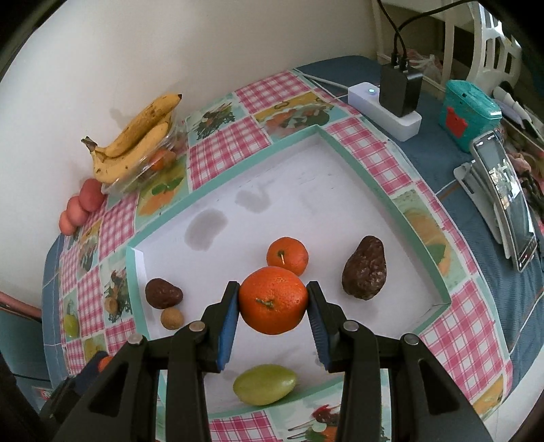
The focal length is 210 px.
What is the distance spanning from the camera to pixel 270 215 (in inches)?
8.30

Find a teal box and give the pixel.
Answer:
[471,113]

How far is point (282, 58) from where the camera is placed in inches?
12.60

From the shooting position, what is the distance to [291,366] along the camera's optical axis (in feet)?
0.504

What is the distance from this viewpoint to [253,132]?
27.2 cm

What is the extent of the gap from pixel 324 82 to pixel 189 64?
10.13 inches

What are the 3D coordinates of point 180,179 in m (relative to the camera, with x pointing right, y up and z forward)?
(-0.132, 0.079, 0.278)

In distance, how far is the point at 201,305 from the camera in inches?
7.73

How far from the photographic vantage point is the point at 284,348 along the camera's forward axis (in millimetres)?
161

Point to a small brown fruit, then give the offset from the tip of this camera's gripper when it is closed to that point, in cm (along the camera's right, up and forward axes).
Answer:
[172,319], offset (-9.9, -4.8, 4.8)

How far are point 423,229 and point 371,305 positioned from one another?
0.298ft

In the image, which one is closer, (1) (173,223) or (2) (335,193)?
(2) (335,193)

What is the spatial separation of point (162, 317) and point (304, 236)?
0.165 meters

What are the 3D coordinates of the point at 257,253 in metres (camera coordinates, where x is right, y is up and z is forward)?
(-0.013, -0.019, 0.200)

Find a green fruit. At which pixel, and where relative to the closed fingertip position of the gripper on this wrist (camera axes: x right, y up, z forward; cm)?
(264, 384), offset (-0.6, -7.5, -0.3)

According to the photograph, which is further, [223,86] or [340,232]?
[223,86]

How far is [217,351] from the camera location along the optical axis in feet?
0.213

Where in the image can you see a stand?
(480, 199)

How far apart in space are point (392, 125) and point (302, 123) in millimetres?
120

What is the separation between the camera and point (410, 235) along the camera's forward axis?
146mm

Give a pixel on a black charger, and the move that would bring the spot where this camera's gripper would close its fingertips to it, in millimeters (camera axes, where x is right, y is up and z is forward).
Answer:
(394, 102), offset (145, 192, 49)

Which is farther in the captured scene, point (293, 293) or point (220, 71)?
point (220, 71)
